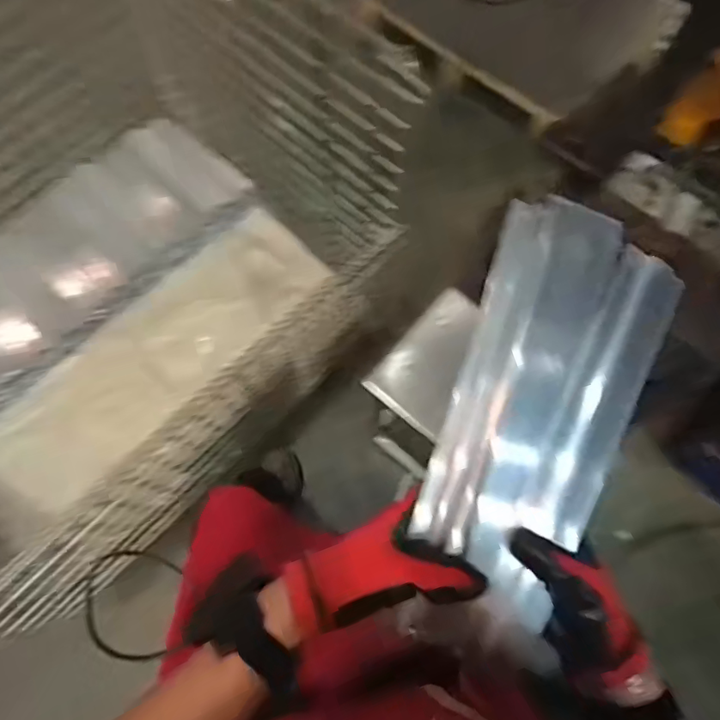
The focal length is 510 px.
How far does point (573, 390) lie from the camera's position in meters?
0.383

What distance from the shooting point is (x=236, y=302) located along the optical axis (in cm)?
130.7

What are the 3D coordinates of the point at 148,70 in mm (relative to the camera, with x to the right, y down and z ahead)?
(-494, -674, 1187)

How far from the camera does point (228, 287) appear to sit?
1350 millimetres

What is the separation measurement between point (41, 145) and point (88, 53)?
23.6 cm

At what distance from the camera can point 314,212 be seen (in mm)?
1323

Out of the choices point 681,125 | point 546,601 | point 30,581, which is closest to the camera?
point 546,601

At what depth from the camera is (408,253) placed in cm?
131.3

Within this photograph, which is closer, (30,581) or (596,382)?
(596,382)

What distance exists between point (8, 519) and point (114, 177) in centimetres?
86.3

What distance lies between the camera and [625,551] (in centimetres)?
112.2

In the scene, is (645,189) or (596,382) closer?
(596,382)

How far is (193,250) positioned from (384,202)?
0.568m

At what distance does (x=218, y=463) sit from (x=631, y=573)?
92.4 cm

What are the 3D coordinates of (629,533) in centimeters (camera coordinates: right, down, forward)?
(58.9, 38.1, 111.4)

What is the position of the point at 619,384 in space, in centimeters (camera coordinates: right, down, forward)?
(19.6, 1.9, 38.5)

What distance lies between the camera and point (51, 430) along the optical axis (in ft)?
4.055

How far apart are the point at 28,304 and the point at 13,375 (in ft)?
0.917

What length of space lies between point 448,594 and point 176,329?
1.179 m

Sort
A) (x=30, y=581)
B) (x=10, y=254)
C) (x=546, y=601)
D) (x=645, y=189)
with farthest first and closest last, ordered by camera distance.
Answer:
1. (x=10, y=254)
2. (x=30, y=581)
3. (x=645, y=189)
4. (x=546, y=601)

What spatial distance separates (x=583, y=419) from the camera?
1.264 feet

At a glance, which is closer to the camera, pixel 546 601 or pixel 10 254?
pixel 546 601

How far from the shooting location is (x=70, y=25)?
1.045 m
